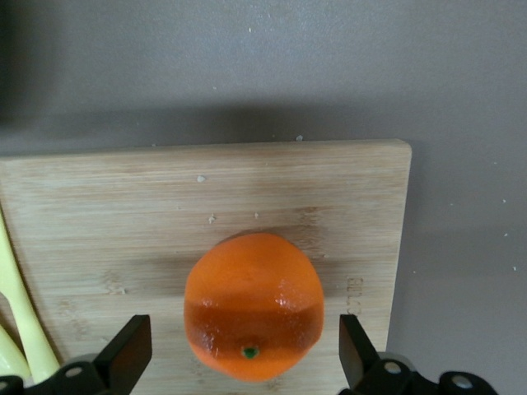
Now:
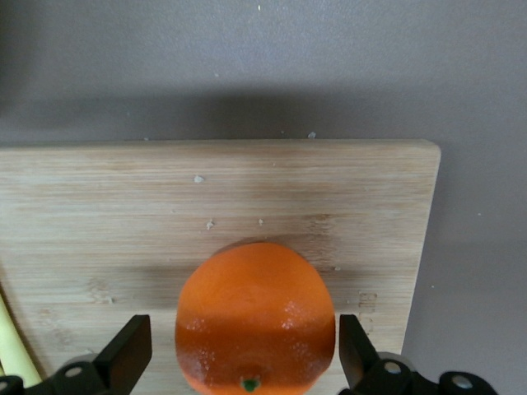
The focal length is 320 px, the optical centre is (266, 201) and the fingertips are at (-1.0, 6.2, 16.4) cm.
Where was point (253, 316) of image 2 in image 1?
[252, 295]
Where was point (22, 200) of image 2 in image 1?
[46, 201]
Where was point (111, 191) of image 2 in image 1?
[124, 191]
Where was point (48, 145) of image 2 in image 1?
[69, 152]
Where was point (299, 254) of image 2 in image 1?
[292, 244]
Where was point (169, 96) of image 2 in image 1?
[173, 107]
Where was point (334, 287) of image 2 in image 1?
[324, 273]
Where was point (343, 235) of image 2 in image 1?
[330, 225]
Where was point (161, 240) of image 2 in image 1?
[169, 234]
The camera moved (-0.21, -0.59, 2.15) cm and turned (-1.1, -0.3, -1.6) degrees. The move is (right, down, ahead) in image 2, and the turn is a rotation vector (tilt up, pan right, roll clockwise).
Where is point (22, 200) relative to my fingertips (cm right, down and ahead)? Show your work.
Match in image 1: (46, 201)
Lens distortion: small
Without the rotation = (46, 201) rotated by (1.1, 0.3, 1.6) degrees = (49, 189)
Shift in x = 49 − 22 = 27 px
Pixels from centre = 49 − 266 = -217 px
Depth = (focal length × move right − pixels from centre × move ahead) / shift = (320 × (-0.21) − (-217) × 2.15) / 27 = (-67.2 − (-466.55)) / 27 = 399.35 / 27 = 14.8 cm
Right of the camera = (x − centre x) × depth / focal length = (22 − 266) × 14.8 / 320 = -11.3 cm
Down from the camera = (y − centre y) × depth / focal length = (200 − 201) × 14.8 / 320 = 0.0 cm
From the fingertips = (right, down, depth) − fingertips = (-11.3, 0.0, 14.8) − (-1.0, 6.2, 16.4) = (-10.3, -6.2, -1.6) cm
Between the fingers? no
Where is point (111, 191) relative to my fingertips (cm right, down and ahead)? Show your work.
Match in image 1: (124, 191)
Lens distortion: small
Without the rotation = (124, 191) rotated by (1.1, 0.3, 1.6) degrees = (126, 181)
Shift in x = 126 − 111 = 15 px
Pixels from centre = 126 − 266 = -140 px
Depth = (focal length × move right − pixels from centre × move ahead) / shift = (320 × (-0.21) − (-140) × 2.15) / 15 = (-67.2 − (-301)) / 15 = 233.8 / 15 = 15.6 cm
Right of the camera = (x − centre x) × depth / focal length = (111 − 266) × 15.6 / 320 = -7.6 cm
Down from the camera = (y − centre y) × depth / focal length = (191 − 201) × 15.6 / 320 = -0.5 cm
From the fingertips = (right, down, depth) − fingertips = (-7.6, -0.5, 15.6) − (-1.0, 6.2, 16.4) = (-6.6, -6.7, -0.8) cm
Between the fingers? no
